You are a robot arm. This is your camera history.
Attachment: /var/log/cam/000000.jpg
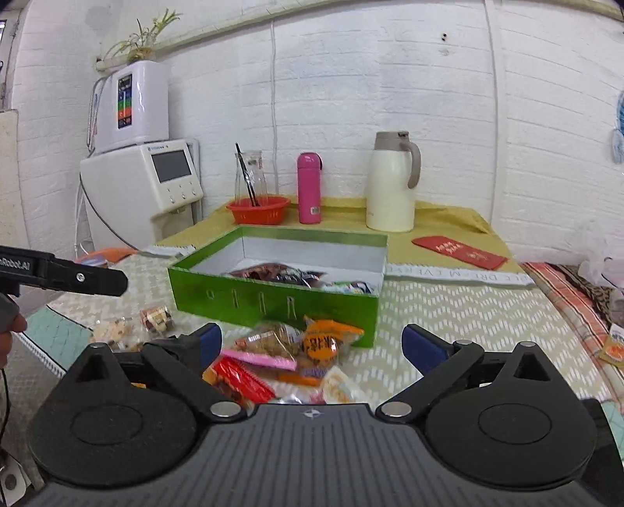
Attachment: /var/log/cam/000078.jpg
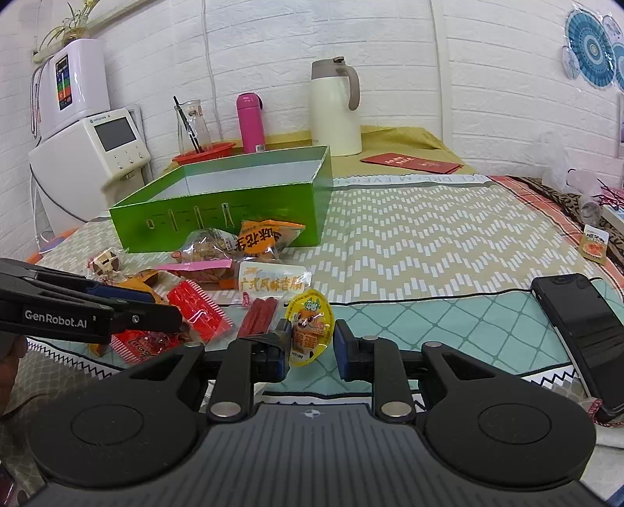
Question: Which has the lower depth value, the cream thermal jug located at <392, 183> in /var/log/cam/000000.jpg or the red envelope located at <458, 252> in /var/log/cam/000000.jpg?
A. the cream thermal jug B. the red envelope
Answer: B. the red envelope

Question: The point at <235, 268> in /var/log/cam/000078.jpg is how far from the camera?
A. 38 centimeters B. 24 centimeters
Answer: B. 24 centimeters

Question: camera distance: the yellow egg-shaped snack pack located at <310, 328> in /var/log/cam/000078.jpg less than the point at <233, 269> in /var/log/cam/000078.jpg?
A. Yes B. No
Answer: A. Yes

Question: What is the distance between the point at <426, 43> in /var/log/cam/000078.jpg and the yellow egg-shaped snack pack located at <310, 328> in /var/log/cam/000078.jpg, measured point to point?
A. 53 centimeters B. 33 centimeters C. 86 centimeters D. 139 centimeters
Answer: C. 86 centimeters

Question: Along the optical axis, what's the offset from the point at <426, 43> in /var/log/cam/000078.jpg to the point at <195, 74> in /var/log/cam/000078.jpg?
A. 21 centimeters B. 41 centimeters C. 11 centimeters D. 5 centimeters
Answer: C. 11 centimeters

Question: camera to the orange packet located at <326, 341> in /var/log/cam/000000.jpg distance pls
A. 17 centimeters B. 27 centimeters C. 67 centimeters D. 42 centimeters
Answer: B. 27 centimeters

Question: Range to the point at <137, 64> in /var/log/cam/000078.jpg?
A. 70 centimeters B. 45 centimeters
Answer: A. 70 centimeters

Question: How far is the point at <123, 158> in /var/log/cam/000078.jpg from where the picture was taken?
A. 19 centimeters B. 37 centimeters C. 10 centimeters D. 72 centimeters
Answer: D. 72 centimeters

